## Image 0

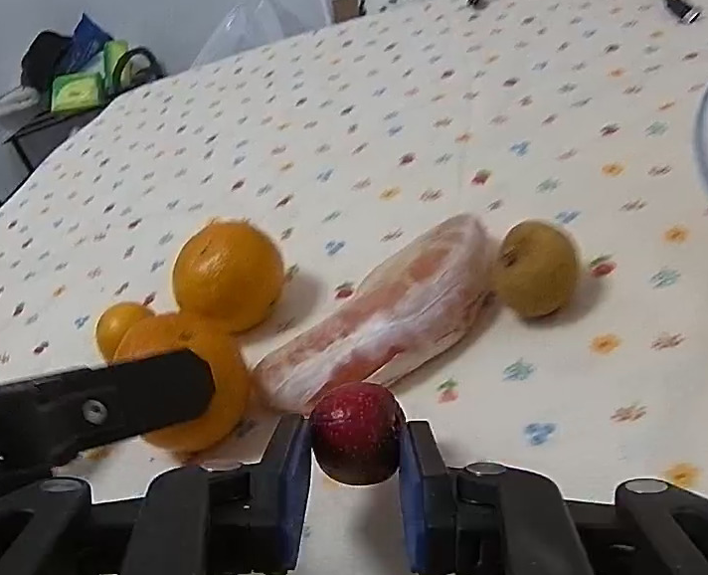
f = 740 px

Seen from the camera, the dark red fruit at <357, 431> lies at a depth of 0.134 m.
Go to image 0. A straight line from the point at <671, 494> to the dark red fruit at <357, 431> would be 0.061 m long.
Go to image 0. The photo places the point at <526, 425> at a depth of 0.183 m.
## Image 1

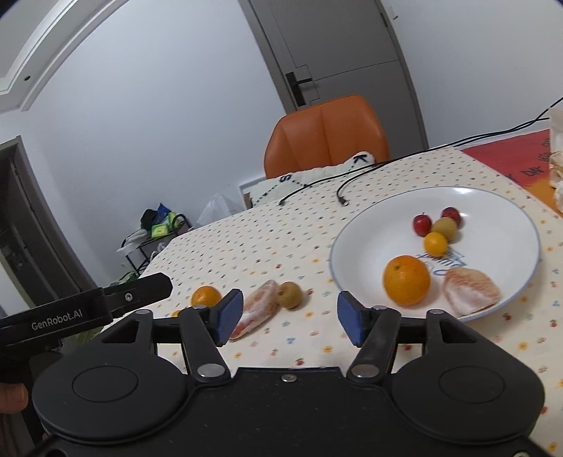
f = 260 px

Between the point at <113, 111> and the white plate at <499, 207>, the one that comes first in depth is the white plate at <499, 207>.
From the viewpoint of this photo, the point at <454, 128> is 1.142 m away.
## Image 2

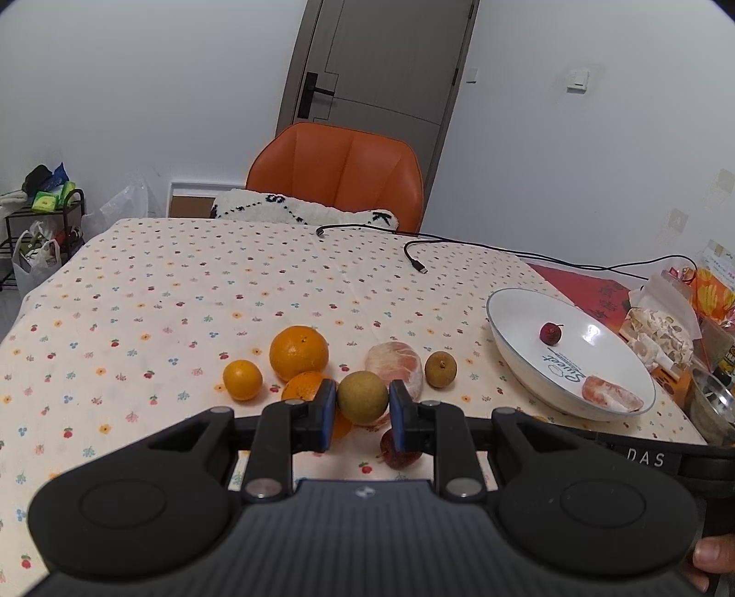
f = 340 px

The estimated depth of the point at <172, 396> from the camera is 0.183 m.
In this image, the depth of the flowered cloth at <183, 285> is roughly 0.291 m.
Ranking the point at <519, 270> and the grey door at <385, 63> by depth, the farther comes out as the grey door at <385, 63>.
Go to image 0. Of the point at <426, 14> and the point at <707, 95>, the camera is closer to the point at <707, 95>.
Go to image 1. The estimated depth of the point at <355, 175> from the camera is 0.514 m.
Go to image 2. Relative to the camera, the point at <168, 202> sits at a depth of 1.368 m.
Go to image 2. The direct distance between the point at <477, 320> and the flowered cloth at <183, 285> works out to 0.305 m.
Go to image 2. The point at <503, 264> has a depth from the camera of 0.579 m.
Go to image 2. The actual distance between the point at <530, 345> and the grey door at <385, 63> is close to 1.630 m.
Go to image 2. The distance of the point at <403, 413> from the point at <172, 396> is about 0.153 m.
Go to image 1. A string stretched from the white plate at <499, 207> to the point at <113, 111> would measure 2.287 m.
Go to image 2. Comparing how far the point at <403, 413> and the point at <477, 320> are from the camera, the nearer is the point at <403, 413>.
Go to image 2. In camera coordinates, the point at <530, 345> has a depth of 0.330 m.
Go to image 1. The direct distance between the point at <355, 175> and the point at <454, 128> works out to 1.083 m.
